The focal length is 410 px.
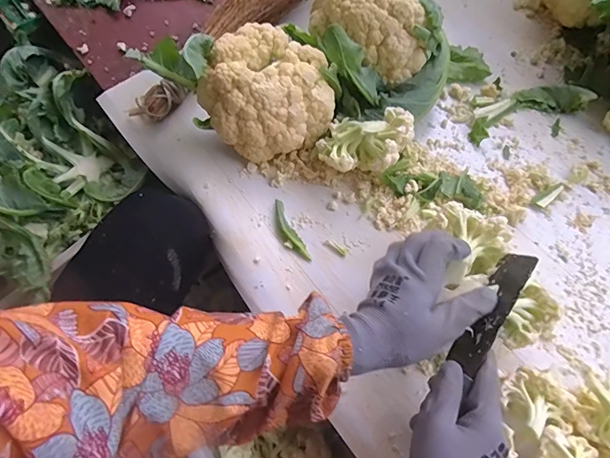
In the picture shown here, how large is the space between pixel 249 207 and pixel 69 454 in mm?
363

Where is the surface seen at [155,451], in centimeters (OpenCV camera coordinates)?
(-11.1, 16.6, 30.9)

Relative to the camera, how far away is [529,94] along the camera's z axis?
62.1 cm

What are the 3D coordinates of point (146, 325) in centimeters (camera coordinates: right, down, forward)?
(-12.3, 7.5, 32.2)

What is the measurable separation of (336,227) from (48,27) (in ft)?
2.240

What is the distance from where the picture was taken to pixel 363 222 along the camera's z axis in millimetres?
548

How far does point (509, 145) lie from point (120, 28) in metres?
0.677

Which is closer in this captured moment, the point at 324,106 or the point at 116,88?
the point at 324,106

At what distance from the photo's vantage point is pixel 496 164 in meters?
0.573

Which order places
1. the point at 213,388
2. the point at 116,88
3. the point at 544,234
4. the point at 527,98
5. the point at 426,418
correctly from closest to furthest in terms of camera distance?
the point at 213,388 → the point at 426,418 → the point at 544,234 → the point at 527,98 → the point at 116,88

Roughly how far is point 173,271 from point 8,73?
56.8 cm

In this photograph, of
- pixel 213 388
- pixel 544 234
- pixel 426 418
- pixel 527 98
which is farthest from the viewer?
pixel 527 98

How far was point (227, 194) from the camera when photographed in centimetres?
56.6

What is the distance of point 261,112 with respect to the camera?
0.530m

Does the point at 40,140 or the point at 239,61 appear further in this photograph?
the point at 40,140

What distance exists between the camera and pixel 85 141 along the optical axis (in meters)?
0.703

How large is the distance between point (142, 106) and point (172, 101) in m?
0.045

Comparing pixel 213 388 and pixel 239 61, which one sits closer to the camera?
pixel 213 388

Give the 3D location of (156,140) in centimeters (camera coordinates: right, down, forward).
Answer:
(-22.4, -13.3, 62.5)

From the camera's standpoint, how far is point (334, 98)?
1.852 feet

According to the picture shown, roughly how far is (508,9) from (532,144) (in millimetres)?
293

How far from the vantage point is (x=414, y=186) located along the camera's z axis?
549 millimetres

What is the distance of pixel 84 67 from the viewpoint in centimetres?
69.5
